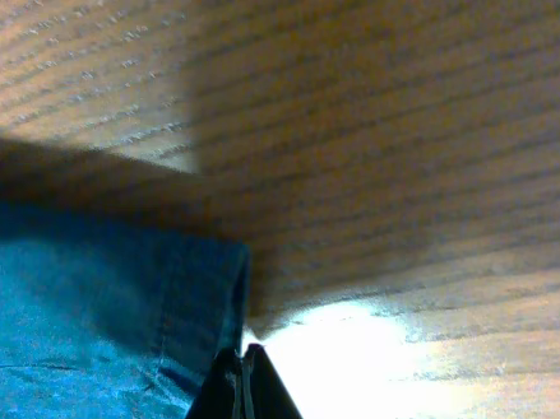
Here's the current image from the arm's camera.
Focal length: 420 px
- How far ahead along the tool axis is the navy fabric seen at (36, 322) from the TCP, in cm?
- The navy fabric seen at (36, 322) is 1.2 cm ahead.
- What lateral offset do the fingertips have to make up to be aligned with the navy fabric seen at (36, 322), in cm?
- 5.1 cm to the left, roughly.
